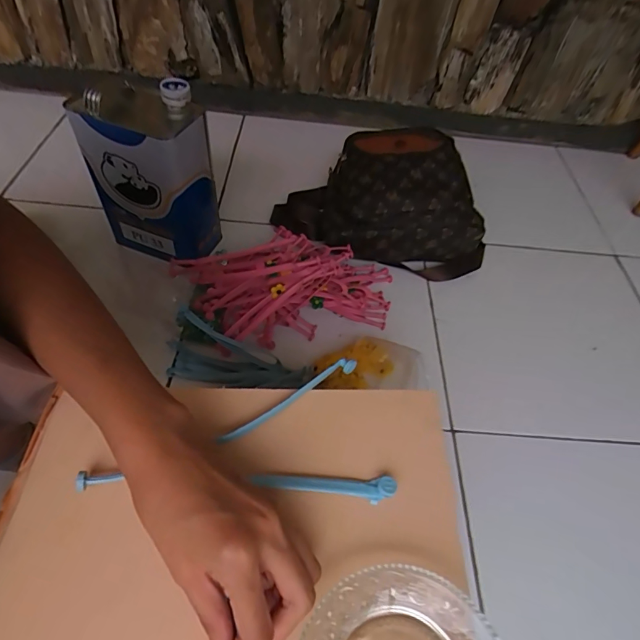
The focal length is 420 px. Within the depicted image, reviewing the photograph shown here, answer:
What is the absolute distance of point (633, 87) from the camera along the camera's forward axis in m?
0.912

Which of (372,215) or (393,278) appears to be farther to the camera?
(393,278)

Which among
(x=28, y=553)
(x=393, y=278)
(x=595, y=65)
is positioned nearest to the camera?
(x=28, y=553)

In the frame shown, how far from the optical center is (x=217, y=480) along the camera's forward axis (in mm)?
228

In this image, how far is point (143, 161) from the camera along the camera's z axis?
1.833ft

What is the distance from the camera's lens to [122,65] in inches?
36.34

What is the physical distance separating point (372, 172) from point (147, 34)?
1.968 feet

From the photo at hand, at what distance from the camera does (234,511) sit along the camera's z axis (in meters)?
0.215

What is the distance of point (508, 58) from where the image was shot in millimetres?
876

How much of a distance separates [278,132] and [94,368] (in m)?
0.897

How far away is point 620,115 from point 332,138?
26.02 inches

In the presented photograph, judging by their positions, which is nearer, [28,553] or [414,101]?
[28,553]

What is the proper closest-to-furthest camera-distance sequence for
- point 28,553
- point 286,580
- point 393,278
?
point 286,580 → point 28,553 → point 393,278

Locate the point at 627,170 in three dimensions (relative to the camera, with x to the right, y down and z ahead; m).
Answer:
(0.767, -0.372, 1.045)

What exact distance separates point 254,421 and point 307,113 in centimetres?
88.3

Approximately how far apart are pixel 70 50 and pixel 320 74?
0.538 meters

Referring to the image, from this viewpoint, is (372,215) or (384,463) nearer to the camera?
(384,463)

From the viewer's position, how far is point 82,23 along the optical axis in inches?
33.98

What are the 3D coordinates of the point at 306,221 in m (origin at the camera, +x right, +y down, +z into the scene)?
(-0.025, -0.177, 0.751)

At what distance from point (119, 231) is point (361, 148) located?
1.413ft

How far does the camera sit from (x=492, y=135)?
0.992m

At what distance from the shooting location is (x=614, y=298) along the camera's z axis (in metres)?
0.736

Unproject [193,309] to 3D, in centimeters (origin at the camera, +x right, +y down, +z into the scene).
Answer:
(-18.0, -1.5, 59.8)
